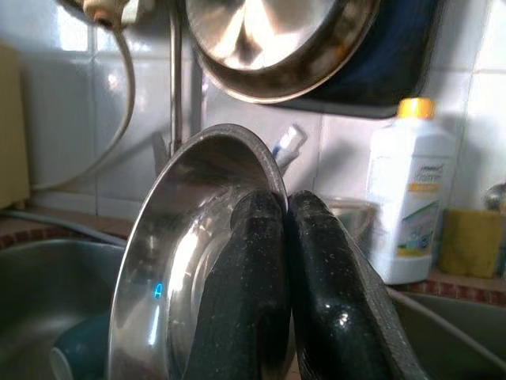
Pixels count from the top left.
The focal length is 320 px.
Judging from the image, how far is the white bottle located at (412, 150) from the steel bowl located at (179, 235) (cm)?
It comes to 27.7cm.
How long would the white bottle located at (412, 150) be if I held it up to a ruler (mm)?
Maybe 223mm.
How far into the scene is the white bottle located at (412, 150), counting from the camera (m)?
About 0.352m.
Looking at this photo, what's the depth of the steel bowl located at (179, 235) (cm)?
Close to 20.6cm.
